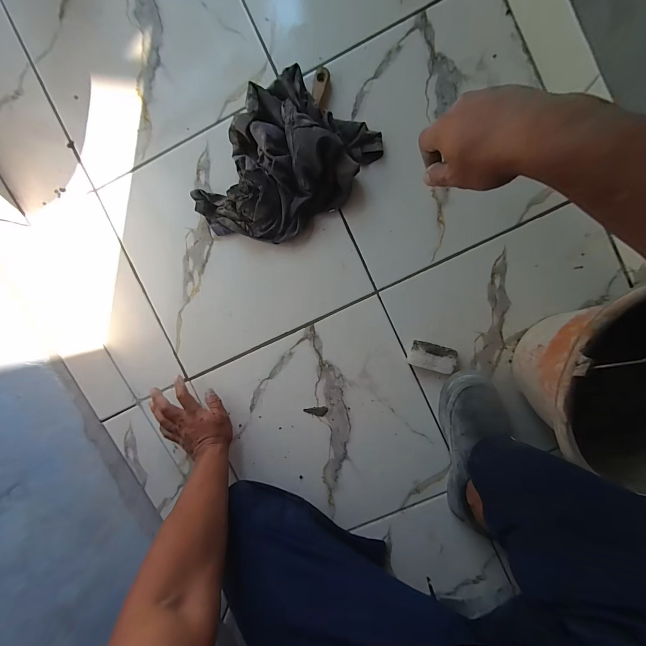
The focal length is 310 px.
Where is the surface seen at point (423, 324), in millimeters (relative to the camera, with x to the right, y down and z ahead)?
(187, 2, 570)

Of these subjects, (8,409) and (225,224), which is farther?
(225,224)

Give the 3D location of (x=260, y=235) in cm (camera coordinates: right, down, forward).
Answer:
(-11.3, -15.7, 55.3)

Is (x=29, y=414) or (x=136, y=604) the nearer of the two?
(x=136, y=604)

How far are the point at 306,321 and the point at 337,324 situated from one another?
0.06 m

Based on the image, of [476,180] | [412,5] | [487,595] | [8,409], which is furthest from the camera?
[487,595]

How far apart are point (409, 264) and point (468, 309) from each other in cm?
13.4

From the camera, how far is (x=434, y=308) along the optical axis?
0.57 m

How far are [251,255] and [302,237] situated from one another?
0.328ft

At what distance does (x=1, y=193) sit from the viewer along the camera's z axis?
1.863ft

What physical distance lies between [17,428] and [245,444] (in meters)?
0.34

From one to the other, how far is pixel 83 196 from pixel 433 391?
2.495ft

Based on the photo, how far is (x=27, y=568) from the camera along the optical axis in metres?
0.35

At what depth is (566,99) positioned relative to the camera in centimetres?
22.2

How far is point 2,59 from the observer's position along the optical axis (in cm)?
55.6

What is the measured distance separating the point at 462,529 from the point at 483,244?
53.8 cm

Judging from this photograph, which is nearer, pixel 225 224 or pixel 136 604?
pixel 136 604

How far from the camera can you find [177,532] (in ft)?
1.19

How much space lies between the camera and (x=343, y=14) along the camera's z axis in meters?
0.53

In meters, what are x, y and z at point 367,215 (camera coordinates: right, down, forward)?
(0.081, -0.195, 0.558)

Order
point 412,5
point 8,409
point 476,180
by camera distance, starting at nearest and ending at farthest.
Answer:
point 476,180
point 8,409
point 412,5

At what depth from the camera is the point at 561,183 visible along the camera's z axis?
0.749 feet

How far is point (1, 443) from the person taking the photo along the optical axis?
0.40 metres
